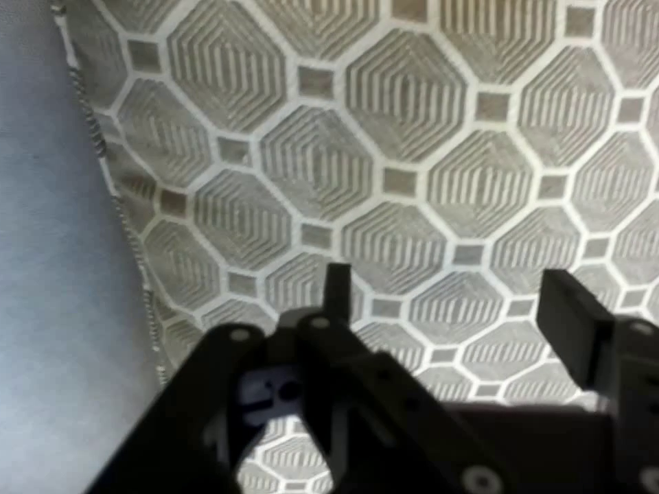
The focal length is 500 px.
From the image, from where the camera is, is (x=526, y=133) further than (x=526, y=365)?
No

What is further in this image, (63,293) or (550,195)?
(63,293)

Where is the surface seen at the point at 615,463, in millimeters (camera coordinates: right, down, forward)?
(42, 32, 73)

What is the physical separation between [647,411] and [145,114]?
7.89 inches

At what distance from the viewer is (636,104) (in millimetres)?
207

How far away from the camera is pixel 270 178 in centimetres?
21.1

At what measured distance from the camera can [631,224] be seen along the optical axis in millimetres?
236

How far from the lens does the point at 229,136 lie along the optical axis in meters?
0.205

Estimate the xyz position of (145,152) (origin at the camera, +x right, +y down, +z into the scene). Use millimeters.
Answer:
(-80, -41, 223)

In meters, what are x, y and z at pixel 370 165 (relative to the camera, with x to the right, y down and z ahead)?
(0.017, -0.033, 0.202)

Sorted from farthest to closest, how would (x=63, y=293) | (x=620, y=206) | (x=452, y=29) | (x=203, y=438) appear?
(x=63, y=293), (x=620, y=206), (x=452, y=29), (x=203, y=438)

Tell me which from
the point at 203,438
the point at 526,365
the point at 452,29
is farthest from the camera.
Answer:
the point at 526,365

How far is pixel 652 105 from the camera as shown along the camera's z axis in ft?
0.690

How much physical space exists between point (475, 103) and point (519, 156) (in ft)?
0.099

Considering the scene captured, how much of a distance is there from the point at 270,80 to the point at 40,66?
0.163 metres

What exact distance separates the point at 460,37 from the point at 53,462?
1.431 feet

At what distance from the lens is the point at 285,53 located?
18.5cm

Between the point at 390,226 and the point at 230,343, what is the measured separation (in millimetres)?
118

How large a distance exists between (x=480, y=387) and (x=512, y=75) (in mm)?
174

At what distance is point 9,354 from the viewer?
35.1 cm

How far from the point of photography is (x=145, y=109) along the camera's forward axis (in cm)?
21.0

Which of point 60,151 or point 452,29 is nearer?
point 452,29

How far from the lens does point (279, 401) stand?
11.8 cm
